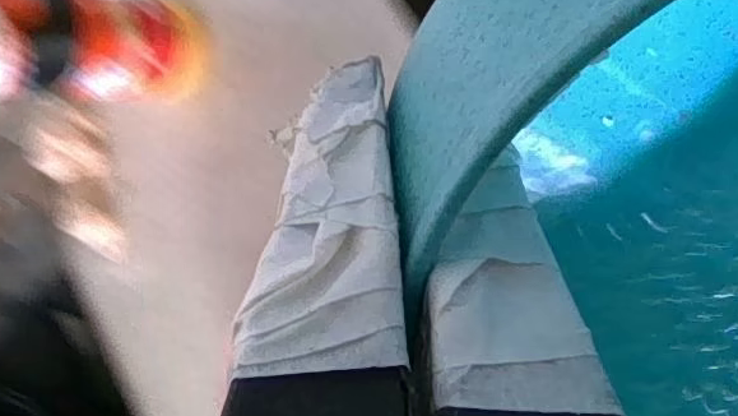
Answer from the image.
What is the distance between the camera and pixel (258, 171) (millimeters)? It's roughly 460 millimeters from the lens.
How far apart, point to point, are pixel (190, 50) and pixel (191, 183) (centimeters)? Best guess: 8.2 centimeters.
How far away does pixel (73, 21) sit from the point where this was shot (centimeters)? The camera is 37.4 centimeters from pixel (73, 21).
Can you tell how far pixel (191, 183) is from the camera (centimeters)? Pixel (191, 183) sits about 48.6 centimeters away.
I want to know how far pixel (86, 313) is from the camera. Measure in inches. About 21.5 inches from the camera.
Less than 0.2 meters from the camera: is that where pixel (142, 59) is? no
